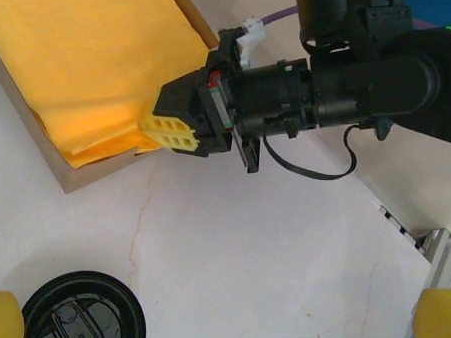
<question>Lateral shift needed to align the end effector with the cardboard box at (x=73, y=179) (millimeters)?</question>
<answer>left: 119 millimeters</answer>
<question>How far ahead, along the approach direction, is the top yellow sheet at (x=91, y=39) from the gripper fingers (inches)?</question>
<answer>12.9 inches</answer>
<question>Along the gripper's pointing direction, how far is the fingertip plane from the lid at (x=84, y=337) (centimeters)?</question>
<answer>13.6 centimeters</answer>
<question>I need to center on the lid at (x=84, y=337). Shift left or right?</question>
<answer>left</answer>
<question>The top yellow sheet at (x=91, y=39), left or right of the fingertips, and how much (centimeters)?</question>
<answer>left: 12.0 centimeters</answer>
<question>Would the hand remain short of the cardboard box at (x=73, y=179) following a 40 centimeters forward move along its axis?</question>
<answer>no</answer>
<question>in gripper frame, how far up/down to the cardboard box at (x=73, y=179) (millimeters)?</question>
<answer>down: 83 millimeters</answer>
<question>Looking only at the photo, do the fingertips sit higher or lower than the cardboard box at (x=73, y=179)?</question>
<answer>lower</answer>
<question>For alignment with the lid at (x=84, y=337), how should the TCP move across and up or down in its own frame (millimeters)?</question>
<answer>left: 96 millimeters and down: 169 millimeters</answer>
